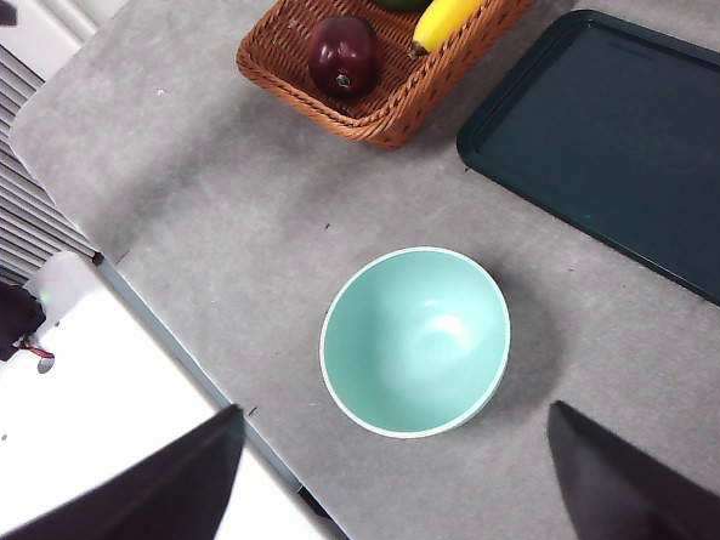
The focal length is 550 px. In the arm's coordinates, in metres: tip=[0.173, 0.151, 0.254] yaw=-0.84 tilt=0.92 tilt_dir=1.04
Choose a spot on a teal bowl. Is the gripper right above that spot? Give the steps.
Teal bowl: at (414, 346)
Spot straight below the gripper: (538, 521)
Gap right in the picture ≈ -0.071 m
Gap up in the picture ≈ 0.113 m
Picture right, in the arm's axes = (cos(yaw), sin(yaw)) = (cos(-0.84), sin(-0.84)) = (0.667, -0.745)
Picture up, in the arm's axes = (-sin(yaw), cos(yaw)) = (0.745, 0.667)
Move = gap right × picture right + gap up × picture up = -0.071 × (0.667, -0.745) + 0.113 × (0.745, 0.667) = (0.037, 0.128) m
Target = tip + move = (0.173, 0.151) + (0.037, 0.128) = (0.210, 0.279) m
Distance to move = √(0.037² + 0.128²) = 0.133 m
Lined up (within 0.02 m)? 0.133 ≥ 0.02, so no
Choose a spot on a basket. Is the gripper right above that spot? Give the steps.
Basket: at (387, 115)
Spot straight below the gripper: (538, 521)
Gap right in the picture ≈ -0.068 m
Gap up in the picture ≈ 0.265 m
Picture right, in the arm's axes = (cos(yaw), sin(yaw)) = (cos(-0.84), sin(-0.84)) = (0.667, -0.745)
Picture up, in the arm's axes = (-sin(yaw), cos(yaw)) = (0.745, 0.667)
Move = gap right × picture right + gap up × picture up = -0.068 × (0.667, -0.745) + 0.265 × (0.745, 0.667) = (0.152, 0.227) m
Target = tip + move = (0.173, 0.151) + (0.152, 0.227) = (0.325, 0.378) m
Distance to move = √(0.152² + 0.227²) = 0.273 m
Lined up (within 0.02 m)? 0.273 ≥ 0.02, so no
